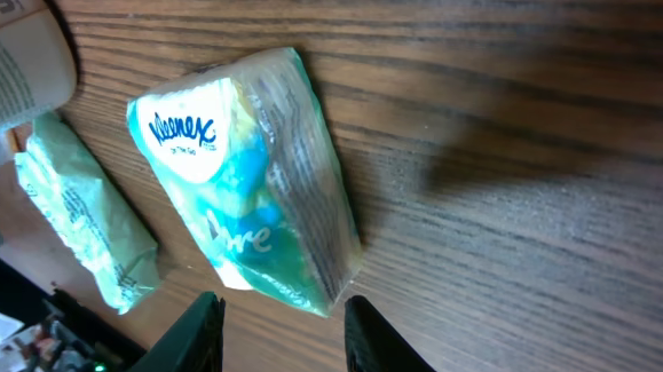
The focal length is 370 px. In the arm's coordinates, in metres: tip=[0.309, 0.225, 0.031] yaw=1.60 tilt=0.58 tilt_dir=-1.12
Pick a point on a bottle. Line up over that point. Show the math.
Bottle: at (2, 63)
Spot straight below the gripper: (314, 281)
Error right in the image: about -0.128 m
Error up in the image: about 0.037 m
Image right, in the arm's axes = (cos(yaw), sin(yaw)) = (cos(1.60), sin(1.60)) = (-0.029, 1.000)
Image up, in the arm's axes = (-sin(yaw), cos(yaw)) = (-1.000, -0.029)
Move = error right * image right + error up * image up = -0.128 * (-0.029, 1.000) + 0.037 * (-1.000, -0.029) = (-0.033, -0.129) m
New position = tip + move = (0.309, 0.225) + (-0.033, -0.129) = (0.276, 0.096) m
Length of the move = sqrt((-0.033)^2 + (-0.129)^2) = 0.133 m
Already lined up (within 0.02 m)? 0.133 >= 0.02, so no
